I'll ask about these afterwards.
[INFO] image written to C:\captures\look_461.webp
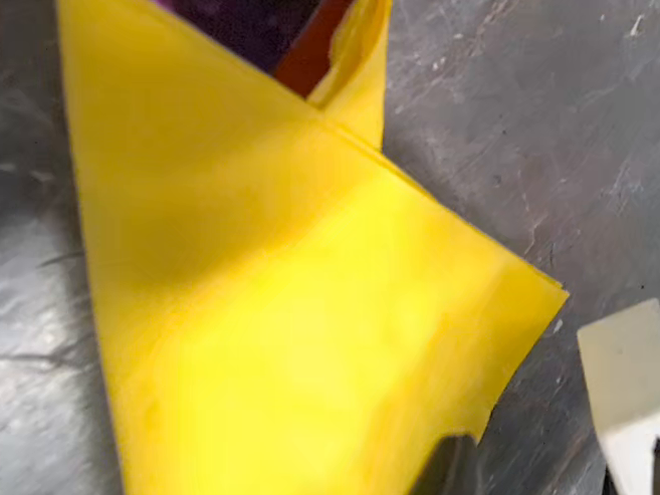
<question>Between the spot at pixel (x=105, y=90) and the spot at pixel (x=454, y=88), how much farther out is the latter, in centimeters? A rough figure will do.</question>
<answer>5cm</answer>
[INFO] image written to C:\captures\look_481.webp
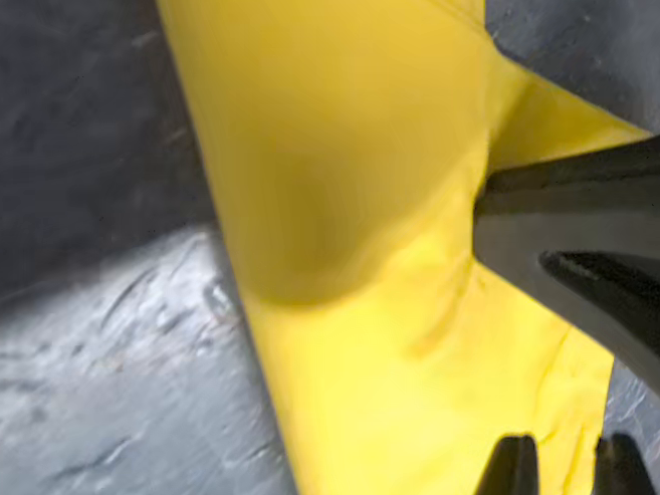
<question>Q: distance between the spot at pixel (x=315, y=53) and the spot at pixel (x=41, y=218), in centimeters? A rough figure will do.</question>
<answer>4cm</answer>
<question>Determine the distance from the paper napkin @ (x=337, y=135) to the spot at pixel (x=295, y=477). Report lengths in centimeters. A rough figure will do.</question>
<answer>7cm</answer>
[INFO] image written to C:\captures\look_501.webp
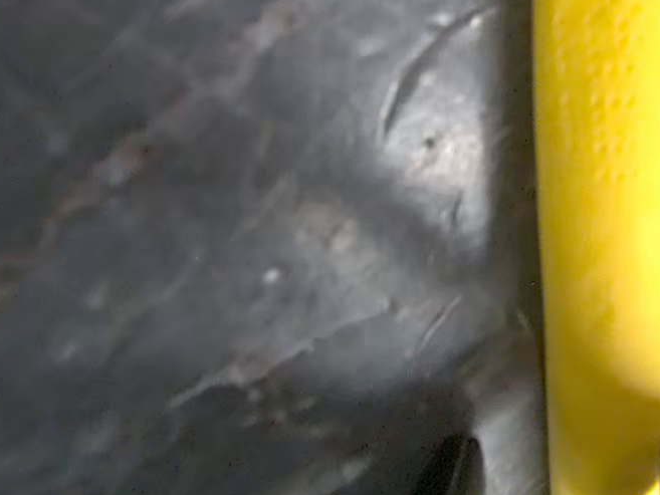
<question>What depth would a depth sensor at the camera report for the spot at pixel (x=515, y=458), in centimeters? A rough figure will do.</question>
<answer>11cm</answer>
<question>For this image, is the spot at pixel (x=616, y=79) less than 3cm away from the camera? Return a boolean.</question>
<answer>False</answer>
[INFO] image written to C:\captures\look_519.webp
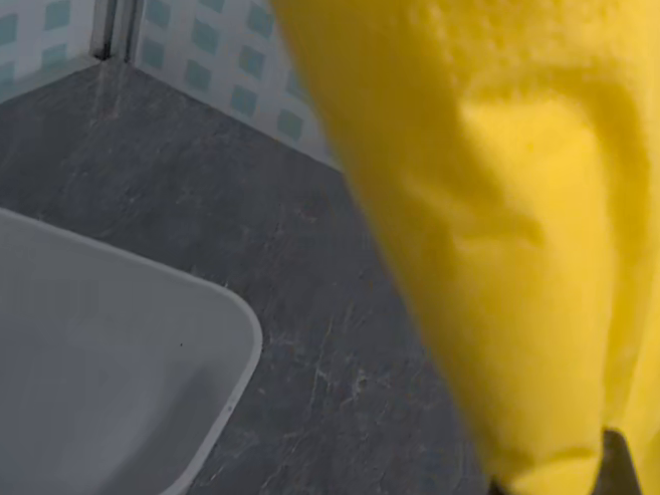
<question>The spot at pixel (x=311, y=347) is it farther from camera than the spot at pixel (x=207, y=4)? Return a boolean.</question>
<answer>False</answer>
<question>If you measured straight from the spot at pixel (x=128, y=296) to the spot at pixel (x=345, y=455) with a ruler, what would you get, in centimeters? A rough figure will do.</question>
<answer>18cm</answer>
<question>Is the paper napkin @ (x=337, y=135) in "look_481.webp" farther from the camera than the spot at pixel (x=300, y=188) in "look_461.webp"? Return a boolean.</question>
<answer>False</answer>
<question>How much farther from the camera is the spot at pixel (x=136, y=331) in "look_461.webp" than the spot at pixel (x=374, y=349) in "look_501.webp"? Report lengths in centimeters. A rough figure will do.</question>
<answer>4cm</answer>
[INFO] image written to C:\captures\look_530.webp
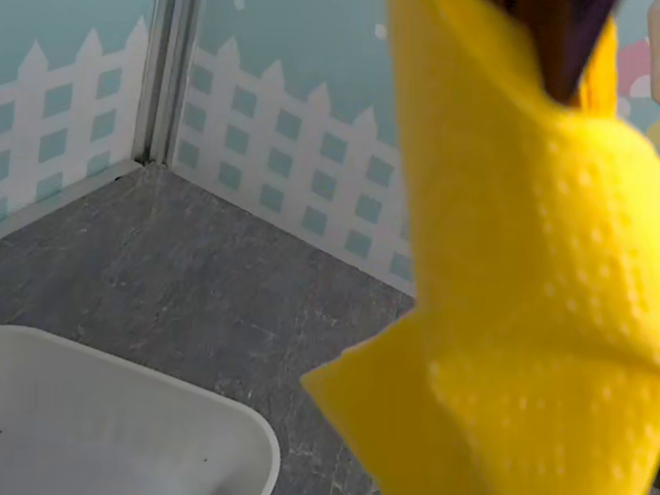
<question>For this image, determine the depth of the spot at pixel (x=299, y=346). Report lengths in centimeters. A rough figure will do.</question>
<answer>72cm</answer>
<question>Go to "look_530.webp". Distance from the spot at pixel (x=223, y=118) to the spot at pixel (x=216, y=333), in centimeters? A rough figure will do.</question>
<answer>27cm</answer>
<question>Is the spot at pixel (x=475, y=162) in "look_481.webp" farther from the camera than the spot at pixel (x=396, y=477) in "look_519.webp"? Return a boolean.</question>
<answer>False</answer>
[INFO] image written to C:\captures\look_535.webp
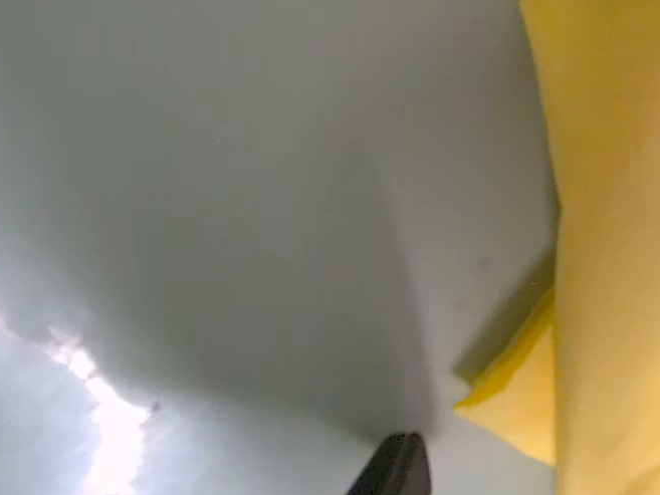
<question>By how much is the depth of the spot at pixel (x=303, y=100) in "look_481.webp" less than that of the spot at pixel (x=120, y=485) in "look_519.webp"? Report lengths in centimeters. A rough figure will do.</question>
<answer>40cm</answer>
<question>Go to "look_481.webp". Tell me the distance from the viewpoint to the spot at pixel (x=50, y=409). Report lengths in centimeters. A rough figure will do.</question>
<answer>13cm</answer>
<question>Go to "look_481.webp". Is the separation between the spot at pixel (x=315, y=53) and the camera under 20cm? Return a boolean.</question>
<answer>True</answer>
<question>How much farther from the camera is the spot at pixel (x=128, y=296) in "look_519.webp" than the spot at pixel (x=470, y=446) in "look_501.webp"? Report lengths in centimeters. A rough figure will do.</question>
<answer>45cm</answer>
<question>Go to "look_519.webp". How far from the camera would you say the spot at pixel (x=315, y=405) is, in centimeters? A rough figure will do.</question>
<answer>56cm</answer>
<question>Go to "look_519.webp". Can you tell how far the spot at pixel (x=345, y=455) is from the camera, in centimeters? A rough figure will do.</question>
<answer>54cm</answer>
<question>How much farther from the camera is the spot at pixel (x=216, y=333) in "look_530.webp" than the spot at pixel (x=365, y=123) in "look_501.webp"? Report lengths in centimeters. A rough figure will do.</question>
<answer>64cm</answer>
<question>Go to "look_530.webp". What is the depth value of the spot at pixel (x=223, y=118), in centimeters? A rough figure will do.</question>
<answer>88cm</answer>
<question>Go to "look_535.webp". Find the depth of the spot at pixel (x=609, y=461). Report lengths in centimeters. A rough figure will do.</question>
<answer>10cm</answer>
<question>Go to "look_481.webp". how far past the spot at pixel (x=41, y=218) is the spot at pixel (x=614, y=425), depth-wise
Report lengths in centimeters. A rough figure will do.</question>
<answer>9cm</answer>
